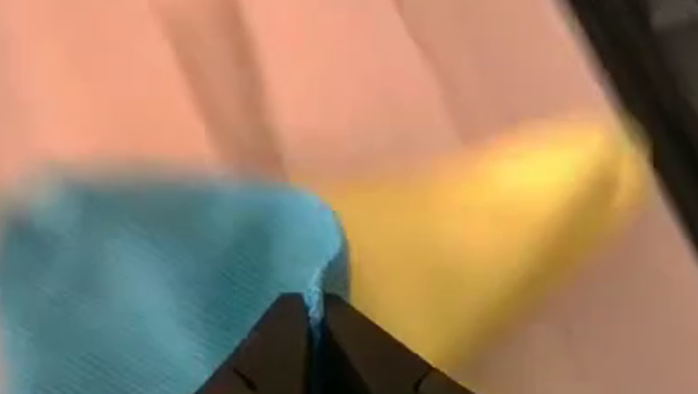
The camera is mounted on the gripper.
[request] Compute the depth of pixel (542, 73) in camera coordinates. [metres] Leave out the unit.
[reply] 0.201
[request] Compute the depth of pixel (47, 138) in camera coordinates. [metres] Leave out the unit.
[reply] 0.193
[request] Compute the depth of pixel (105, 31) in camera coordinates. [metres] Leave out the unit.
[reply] 0.200
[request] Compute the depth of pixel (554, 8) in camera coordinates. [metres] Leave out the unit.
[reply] 0.204
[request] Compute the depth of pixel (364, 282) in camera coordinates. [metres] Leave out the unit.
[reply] 0.175
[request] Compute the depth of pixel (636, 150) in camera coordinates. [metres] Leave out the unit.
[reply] 0.193
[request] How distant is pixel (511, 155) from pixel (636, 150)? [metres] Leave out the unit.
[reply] 0.040
